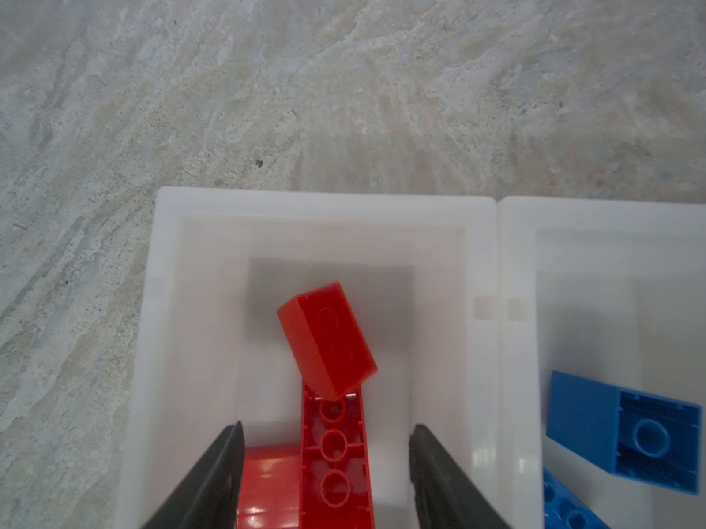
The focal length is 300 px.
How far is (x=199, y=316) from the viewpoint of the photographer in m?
0.117

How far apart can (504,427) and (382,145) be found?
0.154 metres

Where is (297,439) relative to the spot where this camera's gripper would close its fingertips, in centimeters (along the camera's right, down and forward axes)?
(-2.3, 4.0, 6.8)

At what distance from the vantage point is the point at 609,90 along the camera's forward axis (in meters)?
0.196

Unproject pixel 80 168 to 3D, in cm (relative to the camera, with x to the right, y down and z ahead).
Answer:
(-18.5, -6.1, 18.6)

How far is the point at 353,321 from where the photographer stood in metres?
0.139

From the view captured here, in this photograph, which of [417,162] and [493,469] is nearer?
[493,469]

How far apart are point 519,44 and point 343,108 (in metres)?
0.117

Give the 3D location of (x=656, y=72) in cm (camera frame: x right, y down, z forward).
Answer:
(18.2, -10.8, 19.8)

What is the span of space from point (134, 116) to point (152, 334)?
173 millimetres

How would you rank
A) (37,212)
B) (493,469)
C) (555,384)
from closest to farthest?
(493,469) → (555,384) → (37,212)

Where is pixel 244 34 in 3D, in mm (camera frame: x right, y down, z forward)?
(-76, -150, 202)

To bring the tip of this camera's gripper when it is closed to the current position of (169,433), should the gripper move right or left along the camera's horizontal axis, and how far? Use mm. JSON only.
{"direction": "left", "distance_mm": 57}

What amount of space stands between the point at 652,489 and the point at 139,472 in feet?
0.771

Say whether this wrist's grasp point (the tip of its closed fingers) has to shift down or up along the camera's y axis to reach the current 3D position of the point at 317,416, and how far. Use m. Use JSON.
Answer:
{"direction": "down", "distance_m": 0.019}

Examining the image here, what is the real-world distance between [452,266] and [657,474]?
11.6 centimetres

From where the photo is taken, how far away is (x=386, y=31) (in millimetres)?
202

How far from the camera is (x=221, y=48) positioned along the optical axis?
0.200 metres

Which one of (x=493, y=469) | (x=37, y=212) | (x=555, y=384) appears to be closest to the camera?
(x=493, y=469)

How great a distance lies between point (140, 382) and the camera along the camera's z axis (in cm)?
9.4

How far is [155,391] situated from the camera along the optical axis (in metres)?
0.094

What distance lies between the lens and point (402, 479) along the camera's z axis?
0.528ft

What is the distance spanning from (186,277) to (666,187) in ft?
0.846

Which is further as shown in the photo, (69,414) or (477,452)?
(69,414)

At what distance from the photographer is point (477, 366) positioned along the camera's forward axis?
0.313 ft

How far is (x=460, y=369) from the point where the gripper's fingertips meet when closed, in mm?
47
